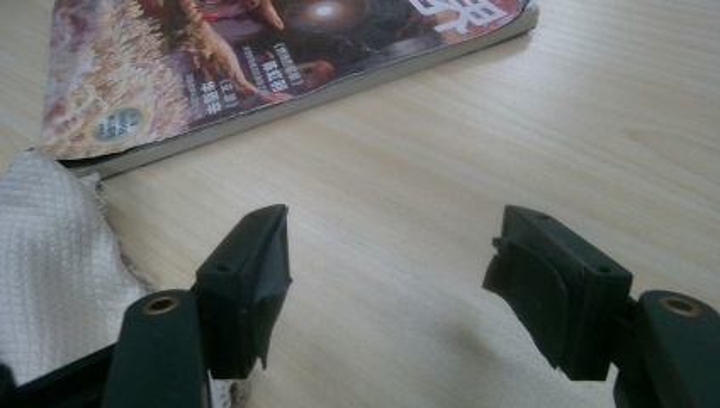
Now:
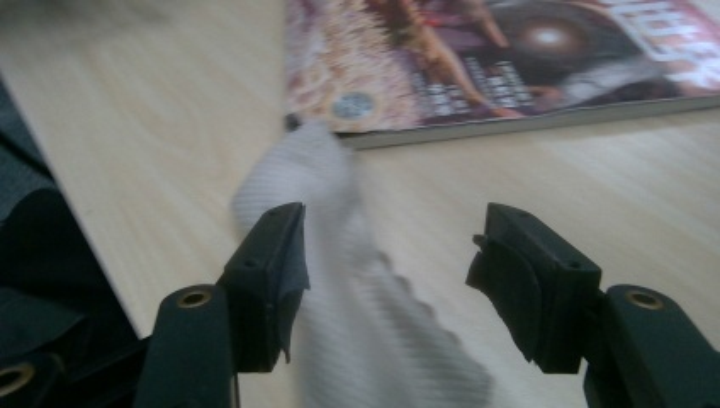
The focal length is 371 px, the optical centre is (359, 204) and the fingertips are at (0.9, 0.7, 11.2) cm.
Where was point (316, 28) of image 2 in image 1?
[86, 45]
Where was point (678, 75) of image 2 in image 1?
[443, 25]
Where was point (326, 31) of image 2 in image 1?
[97, 47]
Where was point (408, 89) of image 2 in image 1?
[179, 93]
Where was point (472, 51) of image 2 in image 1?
[249, 40]
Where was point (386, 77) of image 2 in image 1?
[157, 85]
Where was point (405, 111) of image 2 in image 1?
[173, 118]
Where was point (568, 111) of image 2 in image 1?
[336, 82]
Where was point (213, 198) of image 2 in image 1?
out of view
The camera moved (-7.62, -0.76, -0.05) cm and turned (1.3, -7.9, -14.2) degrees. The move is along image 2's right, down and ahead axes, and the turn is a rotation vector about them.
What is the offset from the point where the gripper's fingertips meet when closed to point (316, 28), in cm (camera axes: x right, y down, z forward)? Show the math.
Same point in image 1: (86, 45)
Lens distortion: small
Without the rotation = (86, 45) rotated by (-1.3, 7.9, 14.2) degrees = (200, 16)
Parallax in x = 200 - 316 = -116 px
Pixels from centre = 200 - 359 = -159 px
Depth = (focal length * move right - pixels from centre * move ahead) / parallax = (371 * (-7.62) - (-159) * (-0.05)) / (-116) = (-2827.02 - 7.95) / (-116) = -2834.97 / (-116) = 24.4 cm
Right of the camera = (x - centre x) * depth / focal length = (316 - 359) * 24.4 / 371 = -2.8 cm
Down from the camera = (y - centre y) * depth / focal length = (28 - 204) * 24.4 / 371 = -11.6 cm
Offset = (right, down, depth) - fingertips = (-2.8, -11.6, 24.4) - (0.9, 0.7, 11.2) = (-3.7, -12.3, 13.2) cm
Between the fingers? no
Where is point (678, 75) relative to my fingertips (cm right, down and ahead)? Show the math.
Same point in image 1: (443, 25)
Lens distortion: small
Without the rotation = (443, 25) rotated by (-1.3, 7.9, 14.2) degrees = (540, 60)
Parallax in x = 540 - 678 = -138 px
Pixels from centre = 540 - 359 = 181 px
Depth = (focal length * move right - pixels from centre * move ahead) / parallax = (371 * (-7.62) - 181 * (-0.05)) / (-138) = (-2827.02 - (-9.05)) / (-138) = -2817.97 / (-138) = 20.4 cm
Right of the camera: about 17.7 cm
Down from the camera: about -7.1 cm
Offset = (right, down, depth) - fingertips = (17.7, -7.1, 20.4) - (0.9, 0.7, 11.2) = (16.8, -7.8, 9.2) cm
Between the fingers? no
